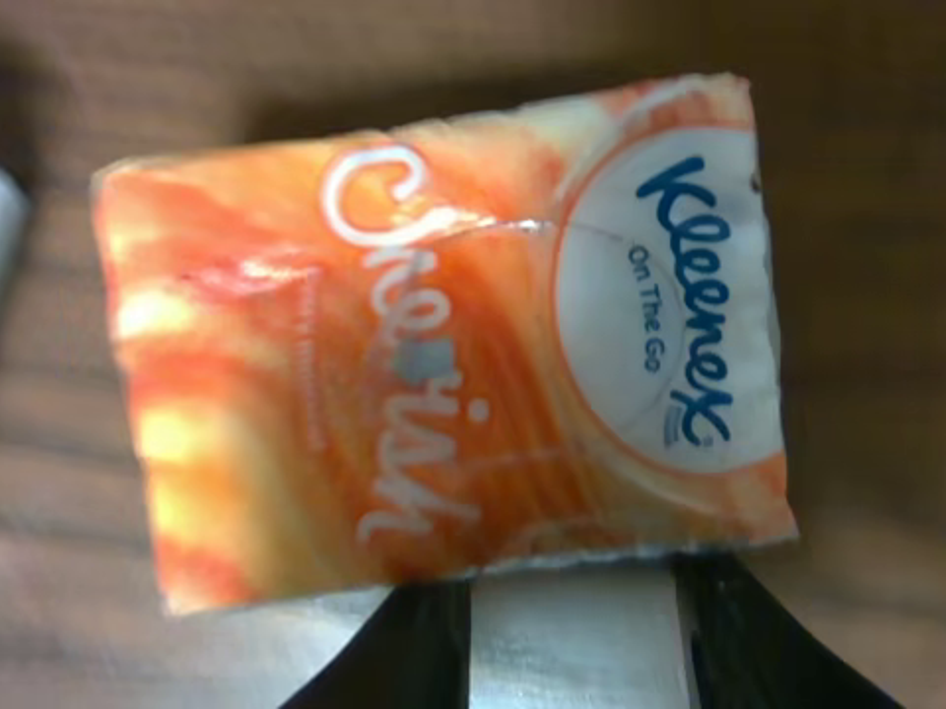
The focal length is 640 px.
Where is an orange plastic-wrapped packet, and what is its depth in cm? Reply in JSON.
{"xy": [444, 306], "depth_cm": 7.2}
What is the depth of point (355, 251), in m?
0.072
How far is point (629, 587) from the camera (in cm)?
10.1
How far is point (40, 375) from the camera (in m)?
0.097
